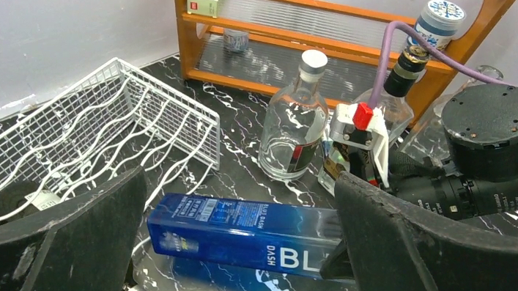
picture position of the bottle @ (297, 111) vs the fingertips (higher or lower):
Higher.
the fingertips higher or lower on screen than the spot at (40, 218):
Higher.
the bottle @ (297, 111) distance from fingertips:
12.1in.
